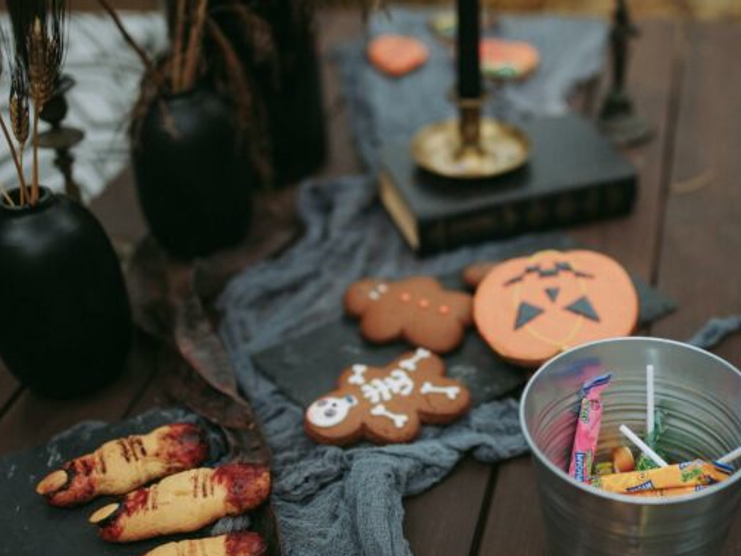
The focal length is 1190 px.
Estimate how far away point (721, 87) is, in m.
1.202
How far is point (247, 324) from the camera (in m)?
0.848
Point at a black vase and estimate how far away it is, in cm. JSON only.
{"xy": [52, 294], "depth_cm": 72.0}
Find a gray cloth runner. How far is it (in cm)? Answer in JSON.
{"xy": [437, 77], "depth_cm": 118.0}
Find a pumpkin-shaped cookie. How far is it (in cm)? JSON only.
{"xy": [553, 305], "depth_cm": 80.2}
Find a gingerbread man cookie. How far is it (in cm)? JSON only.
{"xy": [387, 402], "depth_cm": 74.4}
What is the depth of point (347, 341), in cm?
82.0
